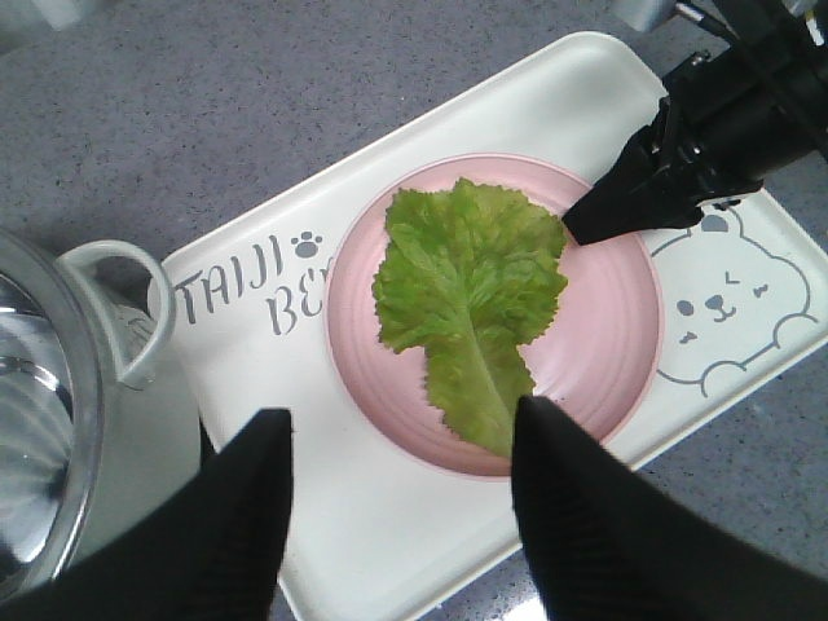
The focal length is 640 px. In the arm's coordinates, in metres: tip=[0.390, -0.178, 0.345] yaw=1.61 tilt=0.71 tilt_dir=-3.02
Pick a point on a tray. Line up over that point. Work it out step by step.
Tray: pixel (392, 533)
Going straight down, the gripper lands at: (418, 481)
Gap right in the image ≈ -0.014 m
Gap up in the image ≈ -0.028 m
Image right, in the arm's axes = (cos(yaw), sin(yaw)) = (cos(1.61), sin(1.61)) = (-0.039, 0.999)
Image up, in the arm's axes = (-sin(yaw), cos(yaw)) = (-0.999, -0.039)
Move = gap right × image right + gap up × image up = -0.014 × (-0.039, 0.999) + (-0.028) × (-0.999, -0.039) = (0.029, -0.013) m
Target = tip + move = (0.390, -0.178) + (0.029, -0.013) = (0.419, -0.191) m
Length of the move = √(0.029² + (-0.013)²) = 0.032 m
Lined up already (within 0.02 m)? 0.032 ≥ 0.02, so no
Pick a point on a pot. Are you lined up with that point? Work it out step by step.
Pot: pixel (101, 434)
Going straight down, the gripper lands at: (418, 481)
Gap right in the image ≈ -0.127 m
Gap up in the image ≈ 0.015 m
Image right, in the arm's axes = (cos(yaw), sin(yaw)) = (cos(1.61), sin(1.61)) = (-0.039, 0.999)
Image up, in the arm's axes = (-sin(yaw), cos(yaw)) = (-0.999, -0.039)
Move = gap right × image right + gap up × image up = -0.127 × (-0.039, 0.999) + 0.015 × (-0.999, -0.039) = (-0.010, -0.127) m
Target = tip + move = (0.390, -0.178) + (-0.010, -0.127) = (0.380, -0.305) m
Length of the move = √((-0.010)² + (-0.127)²) = 0.127 m
Lined up (within 0.02 m)? 0.127 ≥ 0.02, so no
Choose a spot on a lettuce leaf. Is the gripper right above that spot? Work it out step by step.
Lettuce leaf: pixel (470, 283)
Going straight down, the gripper lands at: (418, 481)
Gap right in the image ≈ 0.032 m
Gap up in the image ≈ 0.114 m
Image right, in the arm's axes = (cos(yaw), sin(yaw)) = (cos(1.61), sin(1.61)) = (-0.039, 0.999)
Image up, in the arm's axes = (-sin(yaw), cos(yaw)) = (-0.999, -0.039)
Move = gap right × image right + gap up × image up = 0.032 × (-0.039, 0.999) + 0.114 × (-0.999, -0.039) = (-0.115, 0.028) m
Target = tip + move = (0.390, -0.178) + (-0.115, 0.028) = (0.275, -0.150) m
Length of the move = √((-0.115)² + 0.028²) = 0.118 m
Lined up (within 0.02 m)? 0.118 ≥ 0.02, so no
